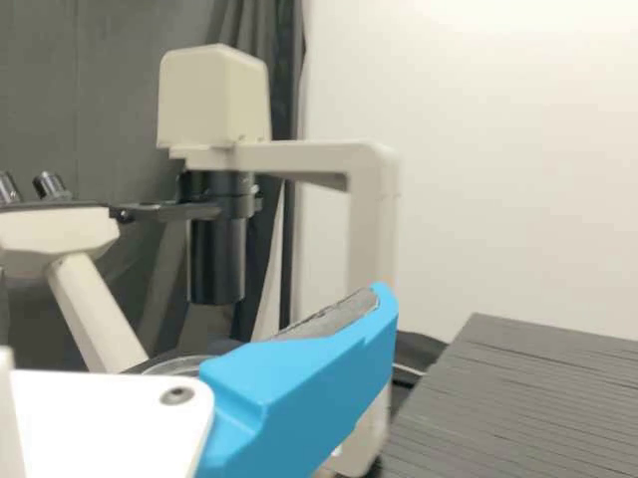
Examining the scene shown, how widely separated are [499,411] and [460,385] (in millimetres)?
54

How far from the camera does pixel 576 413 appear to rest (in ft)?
1.35

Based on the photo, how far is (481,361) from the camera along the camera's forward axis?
1.727 ft

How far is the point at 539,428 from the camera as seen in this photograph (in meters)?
0.38

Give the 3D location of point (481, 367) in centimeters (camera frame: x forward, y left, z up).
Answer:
(50.9, -18.4, -14.6)

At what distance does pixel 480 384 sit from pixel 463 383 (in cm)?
1.8

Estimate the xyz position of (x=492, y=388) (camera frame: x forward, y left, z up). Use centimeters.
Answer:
(45.4, -17.5, -15.2)

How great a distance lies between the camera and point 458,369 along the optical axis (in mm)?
499

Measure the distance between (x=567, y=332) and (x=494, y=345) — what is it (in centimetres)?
15.4

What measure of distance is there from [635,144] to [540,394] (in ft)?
1.82

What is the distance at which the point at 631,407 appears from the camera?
42.8cm

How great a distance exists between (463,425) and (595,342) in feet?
1.16

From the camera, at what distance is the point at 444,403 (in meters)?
0.42

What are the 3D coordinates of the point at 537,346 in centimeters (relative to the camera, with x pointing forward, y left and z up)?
(59.3, -28.7, -14.1)

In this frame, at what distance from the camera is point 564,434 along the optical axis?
0.38 meters

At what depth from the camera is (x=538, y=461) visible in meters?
0.33

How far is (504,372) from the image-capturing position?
49.7 cm

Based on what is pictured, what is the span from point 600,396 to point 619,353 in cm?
17.2
